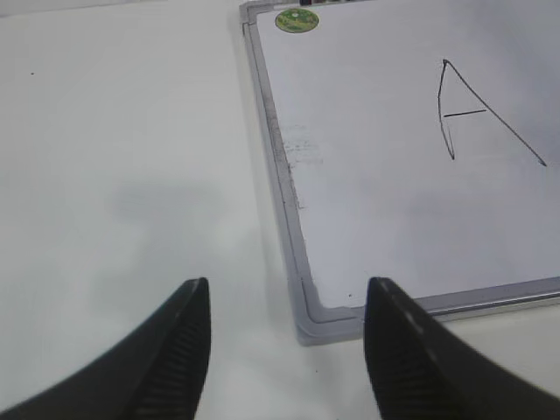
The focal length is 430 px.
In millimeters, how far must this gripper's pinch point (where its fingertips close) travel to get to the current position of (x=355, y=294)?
211

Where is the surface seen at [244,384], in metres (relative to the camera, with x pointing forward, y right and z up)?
(0.293, -0.024, -0.128)

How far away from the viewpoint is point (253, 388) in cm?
29.1

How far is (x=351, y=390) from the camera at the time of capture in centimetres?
28.9

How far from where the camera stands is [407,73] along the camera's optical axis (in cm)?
46.9

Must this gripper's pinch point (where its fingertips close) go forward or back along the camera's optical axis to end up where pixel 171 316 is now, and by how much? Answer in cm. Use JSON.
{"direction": "back", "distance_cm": 2.6}

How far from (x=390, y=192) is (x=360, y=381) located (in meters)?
0.158

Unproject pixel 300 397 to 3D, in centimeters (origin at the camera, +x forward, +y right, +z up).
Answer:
(28.7, 1.4, -13.4)

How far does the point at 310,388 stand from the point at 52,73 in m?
0.448

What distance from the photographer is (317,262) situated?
1.104 ft

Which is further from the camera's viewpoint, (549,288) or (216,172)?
(216,172)

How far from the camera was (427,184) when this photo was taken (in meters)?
0.378

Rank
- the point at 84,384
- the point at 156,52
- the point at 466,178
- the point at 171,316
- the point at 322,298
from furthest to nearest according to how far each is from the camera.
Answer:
the point at 156,52 > the point at 466,178 > the point at 322,298 > the point at 171,316 > the point at 84,384

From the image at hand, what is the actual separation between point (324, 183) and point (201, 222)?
11.3cm

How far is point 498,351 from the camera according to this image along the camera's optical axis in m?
0.301

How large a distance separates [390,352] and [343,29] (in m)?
0.489

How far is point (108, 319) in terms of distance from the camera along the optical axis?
0.323 metres

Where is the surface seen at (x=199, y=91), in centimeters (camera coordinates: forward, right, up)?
(47.8, -8.9, 11.6)

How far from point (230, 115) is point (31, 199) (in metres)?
0.203

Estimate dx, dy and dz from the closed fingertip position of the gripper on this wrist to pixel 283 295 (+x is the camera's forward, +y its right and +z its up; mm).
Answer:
(210, 0, -41)

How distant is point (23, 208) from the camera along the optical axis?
1.274 ft

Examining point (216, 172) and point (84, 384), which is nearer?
point (84, 384)

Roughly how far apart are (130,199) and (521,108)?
38.7 centimetres

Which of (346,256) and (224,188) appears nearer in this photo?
(346,256)

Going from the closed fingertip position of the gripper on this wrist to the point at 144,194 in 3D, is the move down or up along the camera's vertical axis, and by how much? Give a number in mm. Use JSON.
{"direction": "up", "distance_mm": 36}

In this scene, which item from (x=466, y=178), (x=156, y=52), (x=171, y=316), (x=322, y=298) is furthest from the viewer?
(x=156, y=52)

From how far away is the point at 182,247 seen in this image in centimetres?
35.9
